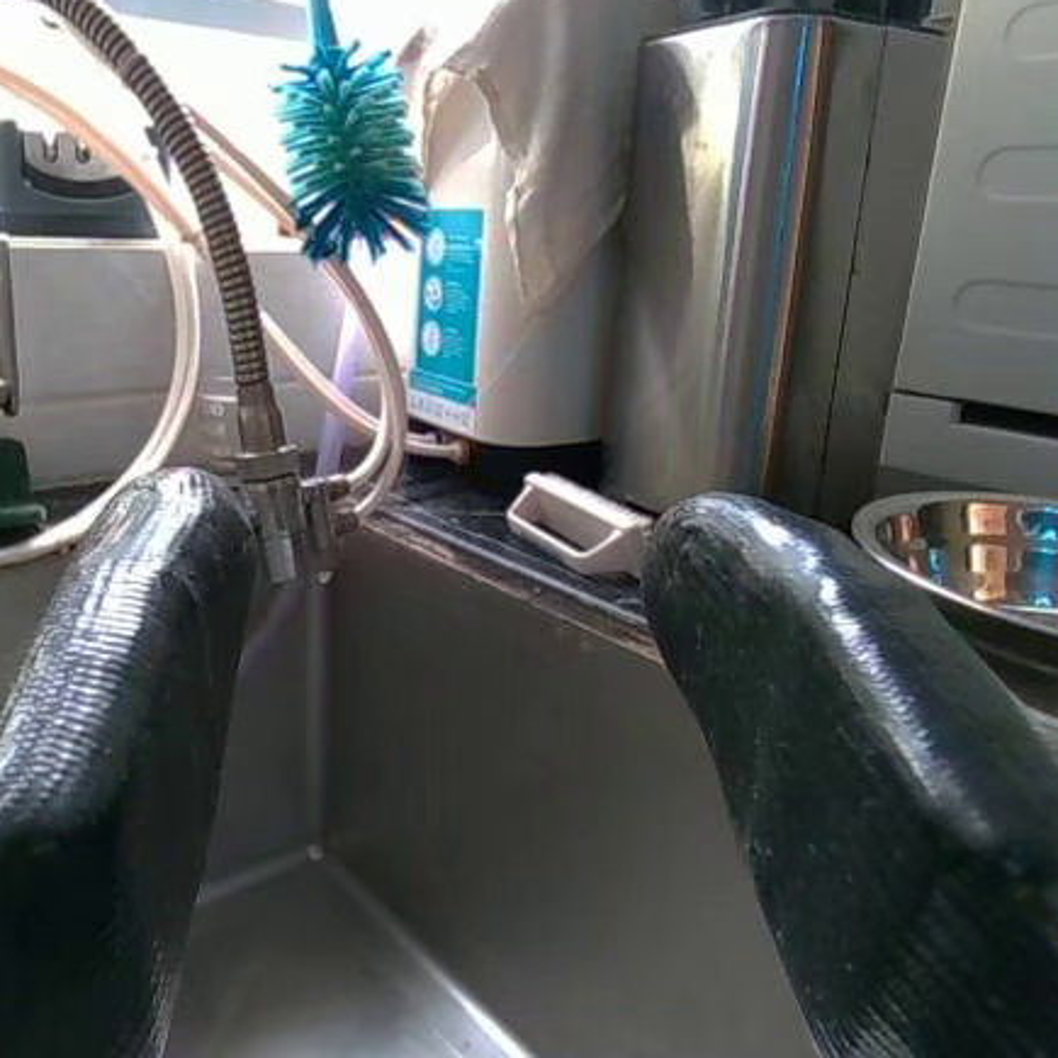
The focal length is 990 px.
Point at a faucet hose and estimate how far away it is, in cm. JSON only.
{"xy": [217, 259], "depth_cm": 37.1}
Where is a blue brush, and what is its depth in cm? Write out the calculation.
Pixel: (344, 147)
Endpoints: (284, 84), (392, 65)
Span in the image = √((392 - 284)² + (84 - 65)²) = 110 px
True span ≈ 4.8 cm
Depth = focal length × true span / span in the image = 990 × 4.8 / 110 = 43.2 cm
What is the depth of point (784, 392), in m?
0.442
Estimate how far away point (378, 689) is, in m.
0.511
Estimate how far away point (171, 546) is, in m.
0.079
